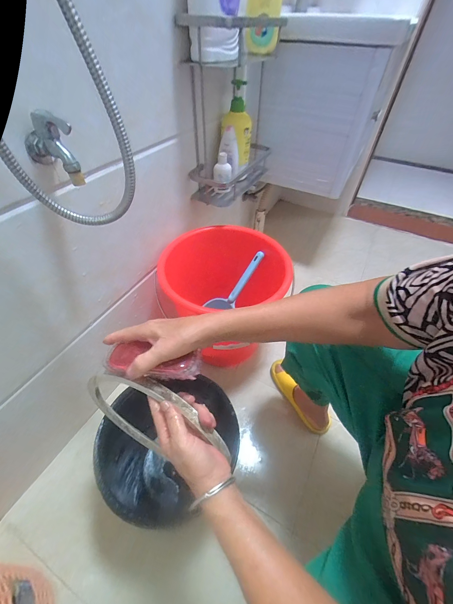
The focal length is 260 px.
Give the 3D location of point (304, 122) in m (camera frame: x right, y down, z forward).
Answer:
(0.272, -0.621, 0.888)

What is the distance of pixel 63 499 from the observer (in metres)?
0.615

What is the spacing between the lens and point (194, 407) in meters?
0.335

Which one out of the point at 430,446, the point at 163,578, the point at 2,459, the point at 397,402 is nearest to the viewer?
the point at 430,446

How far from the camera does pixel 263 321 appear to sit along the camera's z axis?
328mm

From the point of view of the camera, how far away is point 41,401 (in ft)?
1.917

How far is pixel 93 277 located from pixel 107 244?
80 millimetres

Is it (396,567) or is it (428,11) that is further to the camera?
(428,11)

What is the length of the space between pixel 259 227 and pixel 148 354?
1142 millimetres

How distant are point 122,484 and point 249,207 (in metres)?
1.119

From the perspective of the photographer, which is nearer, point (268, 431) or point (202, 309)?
point (202, 309)

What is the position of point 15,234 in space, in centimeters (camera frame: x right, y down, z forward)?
(-33.7, -10.8, 40.9)

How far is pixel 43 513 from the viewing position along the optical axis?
60.1cm

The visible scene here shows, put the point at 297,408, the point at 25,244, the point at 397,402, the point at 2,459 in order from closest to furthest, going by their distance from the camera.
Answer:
the point at 397,402 < the point at 25,244 < the point at 2,459 < the point at 297,408

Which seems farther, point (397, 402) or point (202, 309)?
point (202, 309)

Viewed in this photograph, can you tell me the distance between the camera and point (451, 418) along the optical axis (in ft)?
0.692

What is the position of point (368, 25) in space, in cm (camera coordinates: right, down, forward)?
(40.3, -78.5, 72.8)

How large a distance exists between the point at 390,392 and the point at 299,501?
1.440 ft

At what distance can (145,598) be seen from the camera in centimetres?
49.0

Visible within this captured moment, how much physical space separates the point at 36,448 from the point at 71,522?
18.9cm

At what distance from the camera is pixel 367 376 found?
41.0 centimetres

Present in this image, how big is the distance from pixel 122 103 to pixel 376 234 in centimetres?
142.7

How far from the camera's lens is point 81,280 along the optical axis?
55.2 centimetres
